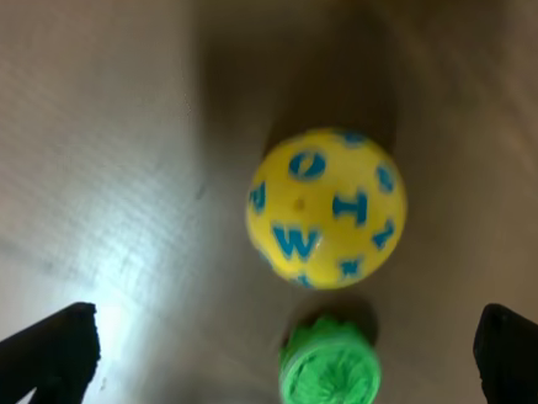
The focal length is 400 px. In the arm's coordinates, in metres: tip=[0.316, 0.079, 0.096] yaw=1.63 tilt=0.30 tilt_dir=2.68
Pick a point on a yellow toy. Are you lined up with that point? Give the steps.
Yellow toy: pixel (325, 210)
Spot straight below the gripper: (246, 211)
Error right in the picture ≈ 0.026 m
Error up in the picture ≈ 0.013 m
Picture right, in the arm's axes = (cos(yaw), sin(yaw)) = (cos(1.63), sin(1.63)) = (-0.059, 0.998)
Picture up, in the arm's axes = (-sin(yaw), cos(yaw)) = (-0.998, -0.059)
Move = error right × picture right + error up × picture up = 0.026 × (-0.059, 0.998) + 0.013 × (-0.998, -0.059) = (-0.015, 0.025) m
New position = tip + move = (0.316, 0.079) + (-0.015, 0.025) = (0.301, 0.104) m
Distance to move = √((-0.015)² + 0.025²) = 0.029 m
Lined up (within 0.02 m)? 0.029 ≥ 0.02, so no
